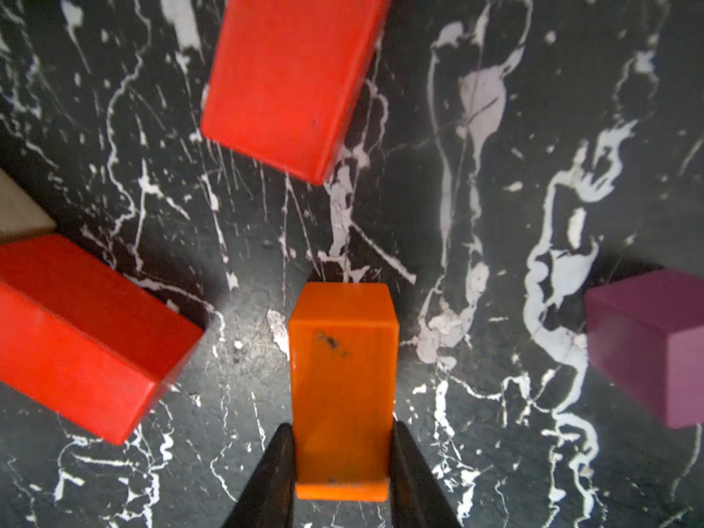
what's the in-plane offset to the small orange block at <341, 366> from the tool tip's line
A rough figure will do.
7 mm left; 29 mm up.
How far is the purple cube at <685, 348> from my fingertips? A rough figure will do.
91 mm.
